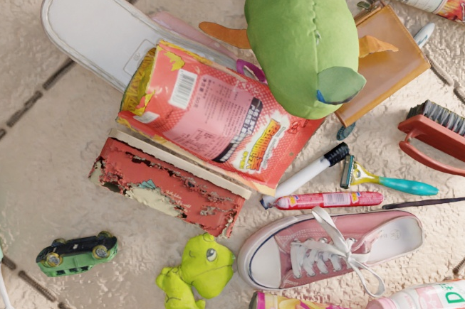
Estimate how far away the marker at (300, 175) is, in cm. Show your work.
Opposite edges: (261, 205), (348, 147)
True size across the line of sight ≈ 13.0 cm
Apparent size = √((348 − 261)² + (205 − 147)²) = 105 px
Focal length ≈ 650 px
Distance = focal length × true size ÷ apparent size = 650 × 13.0 ÷ 105 = 80.5 cm
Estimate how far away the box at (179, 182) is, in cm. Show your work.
Opposite edges: (100, 153), (238, 214)
True size across the line of sight ≈ 17.3 cm
Apparent size = √((238 − 100)² + (214 − 153)²) = 151 px
Distance = focal length × true size ÷ apparent size = 650 × 17.3 ÷ 151 = 74.5 cm
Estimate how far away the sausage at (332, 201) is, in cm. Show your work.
Opposite edges: (270, 203), (384, 197)
True size across the line of sight ≈ 14.2 cm
Apparent size = √((384 − 270)² + (203 − 197)²) = 114 px
Distance = focal length × true size ÷ apparent size = 650 × 14.2 ÷ 114 = 81.0 cm
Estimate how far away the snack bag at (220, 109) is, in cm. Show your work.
Opposite edges: (133, 75), (296, 156)
True size across the line of sight ≈ 20.3 cm
Apparent size = √((296 − 133)² + (156 − 75)²) = 182 px
Distance = focal length × true size ÷ apparent size = 650 × 20.3 ÷ 182 = 72.5 cm
